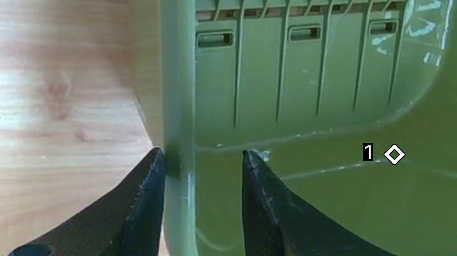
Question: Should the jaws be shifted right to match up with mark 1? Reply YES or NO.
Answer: YES

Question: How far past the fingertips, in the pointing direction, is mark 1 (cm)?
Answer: That'd be 10.2 cm.

